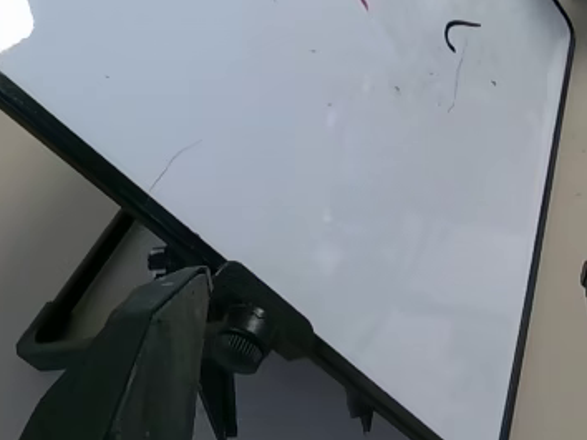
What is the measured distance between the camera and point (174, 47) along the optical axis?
173mm

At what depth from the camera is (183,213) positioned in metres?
0.16

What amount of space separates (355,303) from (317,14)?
9.5 cm

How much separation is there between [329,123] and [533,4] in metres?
0.20

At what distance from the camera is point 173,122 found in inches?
6.51

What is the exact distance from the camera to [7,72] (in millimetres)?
142

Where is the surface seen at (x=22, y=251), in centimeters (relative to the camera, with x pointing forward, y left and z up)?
(24.9, 9.9, -1.2)

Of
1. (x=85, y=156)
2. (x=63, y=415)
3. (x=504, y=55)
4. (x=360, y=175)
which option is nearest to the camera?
(x=63, y=415)

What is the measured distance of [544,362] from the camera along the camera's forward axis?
233 mm

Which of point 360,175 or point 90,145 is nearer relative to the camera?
point 90,145

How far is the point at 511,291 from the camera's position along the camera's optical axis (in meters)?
0.24

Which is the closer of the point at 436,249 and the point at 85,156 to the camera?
the point at 85,156

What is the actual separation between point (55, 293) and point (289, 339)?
0.11m

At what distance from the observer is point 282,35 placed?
20.2 centimetres

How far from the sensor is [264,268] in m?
0.17

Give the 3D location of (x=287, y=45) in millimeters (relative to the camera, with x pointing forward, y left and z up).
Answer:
(203, 1, 52)

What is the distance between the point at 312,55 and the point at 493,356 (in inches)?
4.62

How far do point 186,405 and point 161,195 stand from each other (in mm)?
64

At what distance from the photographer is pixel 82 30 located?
156mm

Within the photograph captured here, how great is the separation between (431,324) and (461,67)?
11.9cm

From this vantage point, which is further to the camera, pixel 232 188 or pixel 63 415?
pixel 232 188

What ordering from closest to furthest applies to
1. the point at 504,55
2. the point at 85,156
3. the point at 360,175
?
1. the point at 85,156
2. the point at 360,175
3. the point at 504,55

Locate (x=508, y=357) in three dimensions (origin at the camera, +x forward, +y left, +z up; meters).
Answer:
(0.226, -0.077, -0.049)
